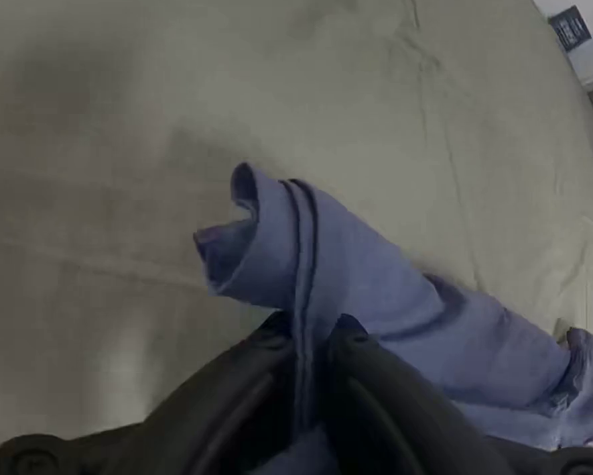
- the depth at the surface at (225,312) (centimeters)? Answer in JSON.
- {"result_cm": 17.0}
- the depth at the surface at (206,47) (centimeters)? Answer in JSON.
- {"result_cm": 17.0}
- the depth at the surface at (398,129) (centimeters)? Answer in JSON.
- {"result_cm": 25.7}
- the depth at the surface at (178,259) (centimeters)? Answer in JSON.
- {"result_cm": 15.7}
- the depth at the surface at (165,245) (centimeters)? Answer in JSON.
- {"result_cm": 15.4}
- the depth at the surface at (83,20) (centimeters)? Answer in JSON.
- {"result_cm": 13.3}
